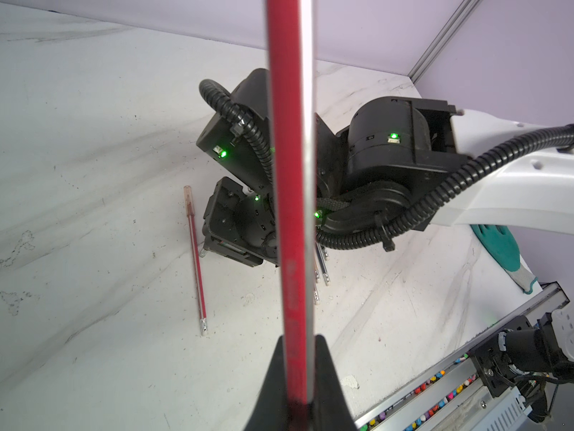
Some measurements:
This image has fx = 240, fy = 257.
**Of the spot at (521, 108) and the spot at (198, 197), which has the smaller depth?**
spot at (198, 197)

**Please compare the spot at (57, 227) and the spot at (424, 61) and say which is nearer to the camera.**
spot at (57, 227)

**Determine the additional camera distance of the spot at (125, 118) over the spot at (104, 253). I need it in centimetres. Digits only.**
8.7

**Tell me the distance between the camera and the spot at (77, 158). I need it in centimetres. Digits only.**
35.4

